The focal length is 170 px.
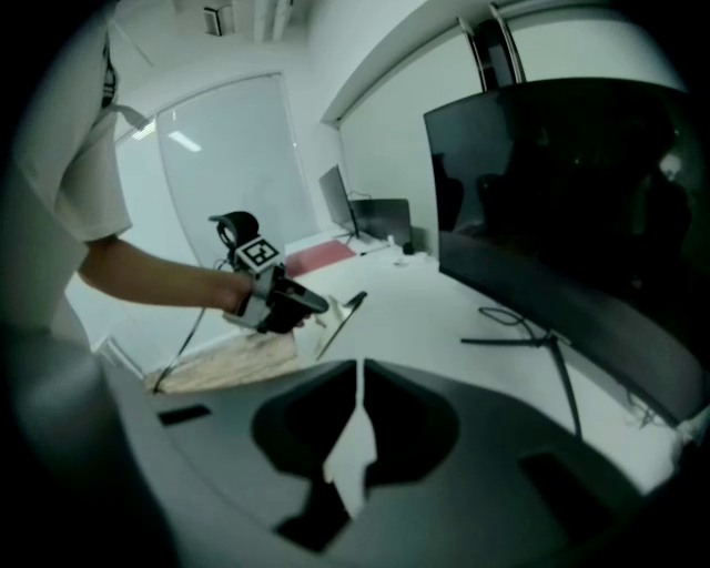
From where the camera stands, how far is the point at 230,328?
1.513 metres

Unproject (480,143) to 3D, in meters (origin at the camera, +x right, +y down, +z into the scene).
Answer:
(0.182, -0.207, 0.179)

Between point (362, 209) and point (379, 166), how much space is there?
1.052 feet

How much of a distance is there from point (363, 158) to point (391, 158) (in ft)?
1.158

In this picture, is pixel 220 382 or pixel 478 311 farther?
pixel 220 382

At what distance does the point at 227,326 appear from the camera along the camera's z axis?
149.7 cm

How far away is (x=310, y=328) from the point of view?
1.550 ft

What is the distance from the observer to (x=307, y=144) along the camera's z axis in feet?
4.008

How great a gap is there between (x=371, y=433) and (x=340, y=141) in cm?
190.2

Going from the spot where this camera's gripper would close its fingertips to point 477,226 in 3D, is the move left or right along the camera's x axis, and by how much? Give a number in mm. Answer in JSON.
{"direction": "right", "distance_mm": 219}

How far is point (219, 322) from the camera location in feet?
4.704

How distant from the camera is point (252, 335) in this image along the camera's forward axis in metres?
1.562

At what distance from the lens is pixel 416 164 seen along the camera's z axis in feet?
2.413

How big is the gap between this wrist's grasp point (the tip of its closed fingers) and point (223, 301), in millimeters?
247

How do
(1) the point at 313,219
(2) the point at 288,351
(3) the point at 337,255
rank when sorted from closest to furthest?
1. (3) the point at 337,255
2. (2) the point at 288,351
3. (1) the point at 313,219

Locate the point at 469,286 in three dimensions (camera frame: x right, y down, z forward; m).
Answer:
(0.245, 0.016, 0.339)

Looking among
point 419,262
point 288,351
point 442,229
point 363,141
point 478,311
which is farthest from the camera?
point 288,351

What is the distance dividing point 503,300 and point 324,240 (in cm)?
119.7

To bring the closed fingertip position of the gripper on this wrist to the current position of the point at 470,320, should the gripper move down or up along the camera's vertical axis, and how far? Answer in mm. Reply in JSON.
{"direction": "down", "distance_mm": 50}

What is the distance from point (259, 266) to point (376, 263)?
0.550 metres

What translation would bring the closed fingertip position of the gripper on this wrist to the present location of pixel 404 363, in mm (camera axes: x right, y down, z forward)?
(99, 125, 221)

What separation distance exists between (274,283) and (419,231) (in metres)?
0.868

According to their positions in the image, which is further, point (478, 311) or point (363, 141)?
point (363, 141)

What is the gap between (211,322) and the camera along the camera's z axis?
139.4 cm

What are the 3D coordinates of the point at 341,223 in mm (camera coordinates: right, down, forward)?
(-133, -373, 1080)

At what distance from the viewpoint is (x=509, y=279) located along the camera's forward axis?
238 millimetres
